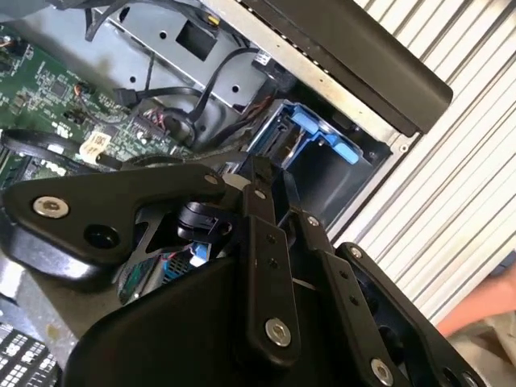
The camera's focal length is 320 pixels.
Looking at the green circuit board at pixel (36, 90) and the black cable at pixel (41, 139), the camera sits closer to the black cable.
